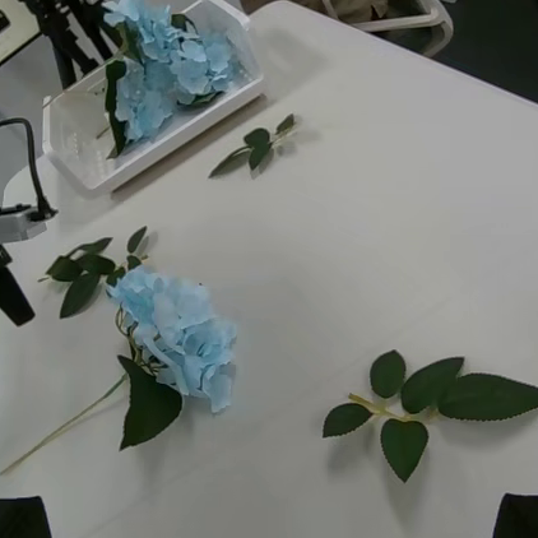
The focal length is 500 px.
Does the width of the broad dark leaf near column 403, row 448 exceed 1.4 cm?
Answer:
yes
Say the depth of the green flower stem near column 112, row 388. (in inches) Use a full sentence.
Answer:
The camera is separated from the green flower stem near column 112, row 388 by 21.1 in.
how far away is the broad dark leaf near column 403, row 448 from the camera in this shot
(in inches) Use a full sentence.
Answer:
The depth of the broad dark leaf near column 403, row 448 is 13.2 in.
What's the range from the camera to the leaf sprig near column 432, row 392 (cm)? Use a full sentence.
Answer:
The distance between the lens and the leaf sprig near column 432, row 392 is 37.0 cm.
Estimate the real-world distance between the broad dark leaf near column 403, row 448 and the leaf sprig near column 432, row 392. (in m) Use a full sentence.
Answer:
Taking depth into account, the broad dark leaf near column 403, row 448 and the leaf sprig near column 432, row 392 are 0.054 m apart.
